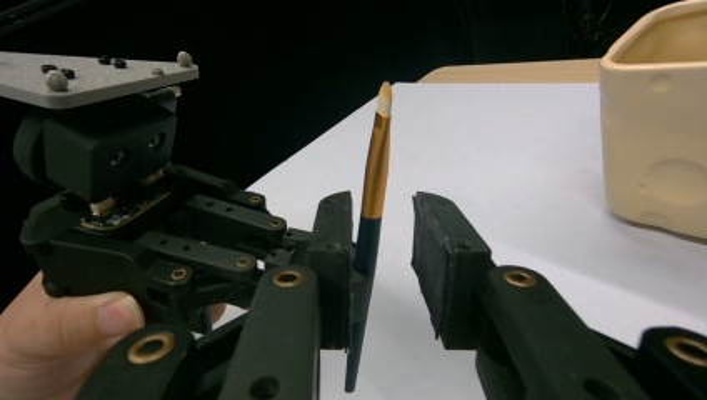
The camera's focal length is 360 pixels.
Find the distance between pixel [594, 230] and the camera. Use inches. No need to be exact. 10 in
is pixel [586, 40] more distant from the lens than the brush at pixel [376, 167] Yes
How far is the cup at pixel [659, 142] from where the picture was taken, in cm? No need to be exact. 18 cm
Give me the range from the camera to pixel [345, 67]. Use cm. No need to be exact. 136 cm
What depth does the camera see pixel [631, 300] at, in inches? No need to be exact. 8 in
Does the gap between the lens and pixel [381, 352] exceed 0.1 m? Yes
